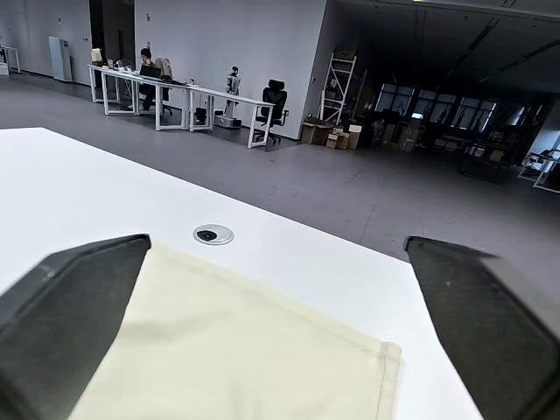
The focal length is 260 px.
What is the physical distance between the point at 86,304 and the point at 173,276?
0.253m

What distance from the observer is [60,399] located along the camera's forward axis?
0.057 m

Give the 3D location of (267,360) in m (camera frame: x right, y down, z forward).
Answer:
(-0.010, 0.117, 0.227)

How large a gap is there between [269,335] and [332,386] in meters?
0.068

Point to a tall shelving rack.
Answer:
(337,82)

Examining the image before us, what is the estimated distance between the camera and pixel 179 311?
26.1 centimetres

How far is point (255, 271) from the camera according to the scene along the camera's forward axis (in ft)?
1.108

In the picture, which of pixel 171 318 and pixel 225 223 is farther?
pixel 225 223

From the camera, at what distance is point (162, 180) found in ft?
1.825

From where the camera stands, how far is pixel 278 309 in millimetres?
284

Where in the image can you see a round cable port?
[213,233]

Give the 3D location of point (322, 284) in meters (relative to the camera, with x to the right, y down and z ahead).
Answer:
(0.054, 0.076, 0.334)

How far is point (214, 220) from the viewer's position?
1.464 ft

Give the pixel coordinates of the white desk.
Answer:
(52, 176)

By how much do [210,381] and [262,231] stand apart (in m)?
0.259

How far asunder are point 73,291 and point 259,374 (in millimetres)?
188

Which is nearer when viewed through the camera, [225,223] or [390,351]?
[390,351]

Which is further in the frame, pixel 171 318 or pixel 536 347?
pixel 171 318

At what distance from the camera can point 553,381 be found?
0.044 metres

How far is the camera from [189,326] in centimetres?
24.5

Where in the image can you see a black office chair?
(274, 95)
